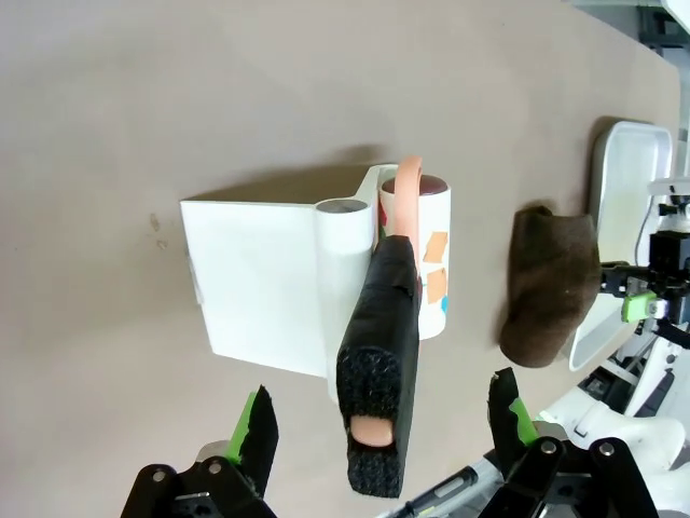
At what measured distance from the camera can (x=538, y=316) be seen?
0.368 meters

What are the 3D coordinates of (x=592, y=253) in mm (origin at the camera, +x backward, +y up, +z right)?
(-331, 12, 241)

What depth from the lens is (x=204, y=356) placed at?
0.807 ft

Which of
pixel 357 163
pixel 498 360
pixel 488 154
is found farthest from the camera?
pixel 498 360

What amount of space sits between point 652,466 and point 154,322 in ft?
2.843

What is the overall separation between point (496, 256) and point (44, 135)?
36.7 centimetres

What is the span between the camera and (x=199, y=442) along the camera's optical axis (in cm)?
26.8

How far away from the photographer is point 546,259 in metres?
0.347

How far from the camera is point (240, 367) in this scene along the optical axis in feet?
0.863

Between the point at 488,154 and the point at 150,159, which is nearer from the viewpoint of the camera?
the point at 150,159

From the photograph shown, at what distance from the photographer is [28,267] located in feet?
0.559

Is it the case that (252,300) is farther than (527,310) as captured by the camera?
No

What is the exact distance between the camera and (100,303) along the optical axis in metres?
0.200

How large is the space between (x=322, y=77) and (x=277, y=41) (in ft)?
0.118

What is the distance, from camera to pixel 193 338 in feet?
0.779

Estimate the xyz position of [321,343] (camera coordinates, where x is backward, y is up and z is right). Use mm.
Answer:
(-204, -42, -13)

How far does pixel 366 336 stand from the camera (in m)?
0.116

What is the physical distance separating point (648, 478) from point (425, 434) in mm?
554

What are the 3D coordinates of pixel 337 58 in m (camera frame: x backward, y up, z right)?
(-0.218, 0.126, -0.005)

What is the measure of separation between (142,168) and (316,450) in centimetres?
27.7

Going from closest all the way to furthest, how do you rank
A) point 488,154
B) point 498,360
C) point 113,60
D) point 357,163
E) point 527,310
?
point 113,60
point 357,163
point 488,154
point 527,310
point 498,360

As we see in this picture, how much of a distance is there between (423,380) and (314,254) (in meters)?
0.235

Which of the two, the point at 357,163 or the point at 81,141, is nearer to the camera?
the point at 81,141
